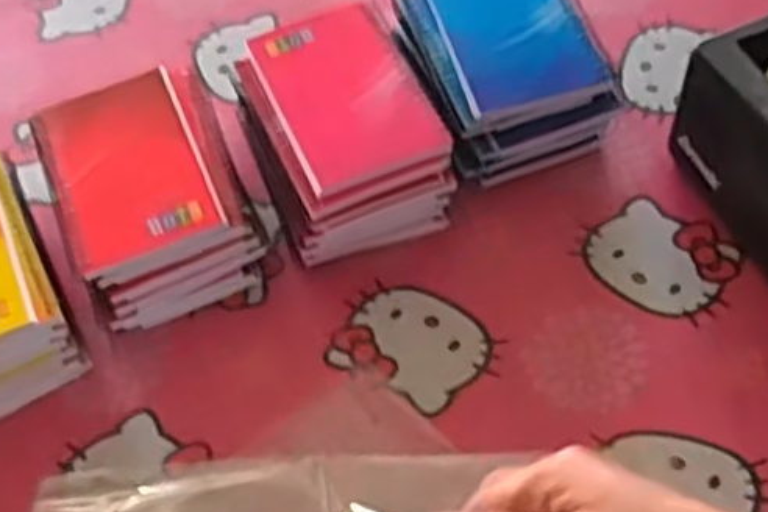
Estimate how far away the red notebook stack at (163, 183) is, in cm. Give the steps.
Endpoints: (108, 86), (191, 315)
Physical size ≈ 14.5 cm
Size in the image = √((191 − 108)² + (315 − 86)²) = 244 px
Focal length ≈ 1020 px
Depth = focal length × physical size ÷ size in the image = 1020 × 14.5 ÷ 244 = 60.6 cm
